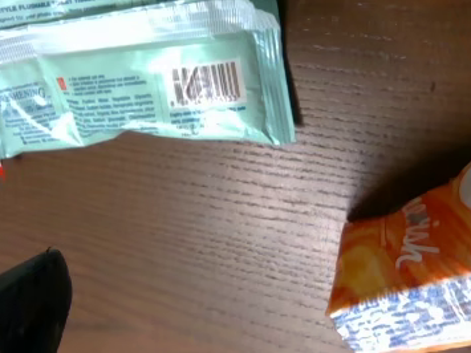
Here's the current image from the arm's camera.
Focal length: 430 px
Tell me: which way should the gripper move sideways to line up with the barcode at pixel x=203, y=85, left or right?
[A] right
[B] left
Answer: B
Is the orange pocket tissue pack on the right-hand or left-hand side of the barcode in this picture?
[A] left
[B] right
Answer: B
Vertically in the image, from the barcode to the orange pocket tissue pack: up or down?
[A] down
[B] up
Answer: A
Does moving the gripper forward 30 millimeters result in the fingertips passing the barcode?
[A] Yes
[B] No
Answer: B
